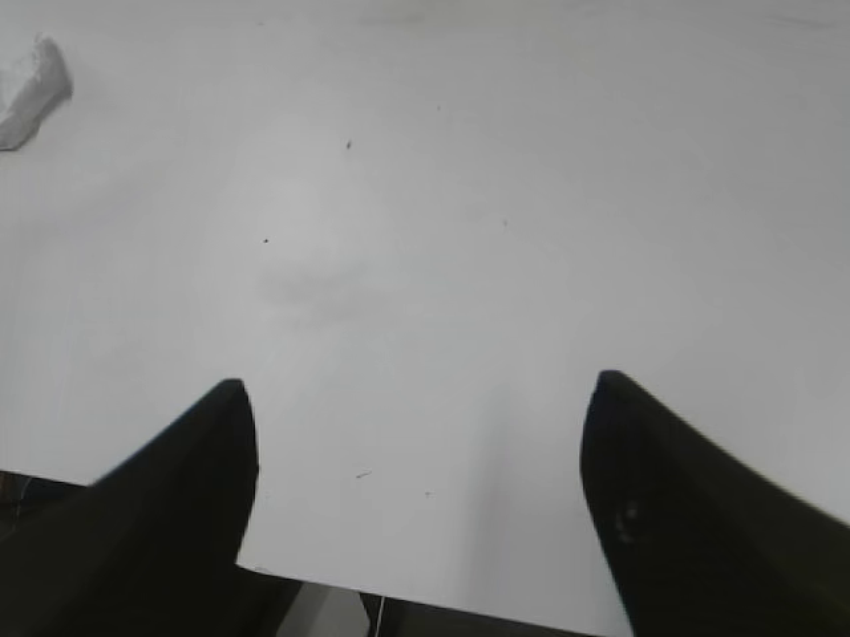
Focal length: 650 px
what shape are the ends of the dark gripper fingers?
tapered with rounded tips
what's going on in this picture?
two dark gripper fingers reach over a mostly bare, pale surface with a few tiny specks on it and something whitish and crumpled at the upper left edge.
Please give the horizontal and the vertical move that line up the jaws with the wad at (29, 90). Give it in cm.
Move 18.9cm left and 3.1cm up.
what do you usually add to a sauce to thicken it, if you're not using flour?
cornstarch mixed with cold water
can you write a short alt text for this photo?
a robot gripper's view of a nearly empty white tabletop.
